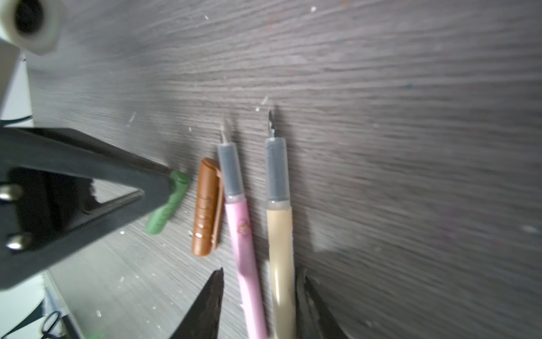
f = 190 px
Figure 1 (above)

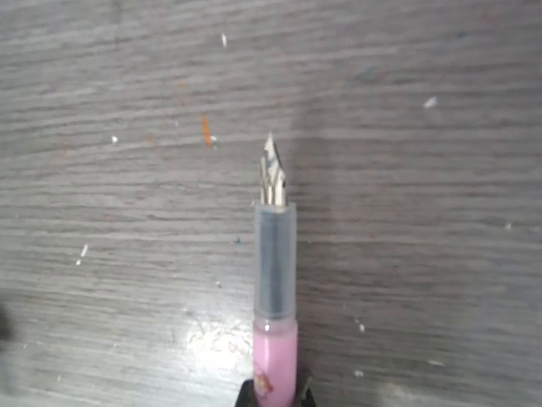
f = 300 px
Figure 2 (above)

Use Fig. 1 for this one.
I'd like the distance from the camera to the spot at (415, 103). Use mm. About 65 millimeters.
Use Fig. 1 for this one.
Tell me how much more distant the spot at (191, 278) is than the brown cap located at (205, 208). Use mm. About 30 millimeters.
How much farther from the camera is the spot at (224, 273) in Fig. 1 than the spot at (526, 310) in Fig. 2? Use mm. 53 millimeters.
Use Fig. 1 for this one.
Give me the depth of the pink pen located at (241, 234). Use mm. About 102 millimeters.
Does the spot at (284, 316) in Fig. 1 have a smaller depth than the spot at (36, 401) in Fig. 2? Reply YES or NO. YES.
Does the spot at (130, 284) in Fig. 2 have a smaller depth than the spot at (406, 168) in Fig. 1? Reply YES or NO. NO.
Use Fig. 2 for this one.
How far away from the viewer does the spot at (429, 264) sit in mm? About 77 millimeters.
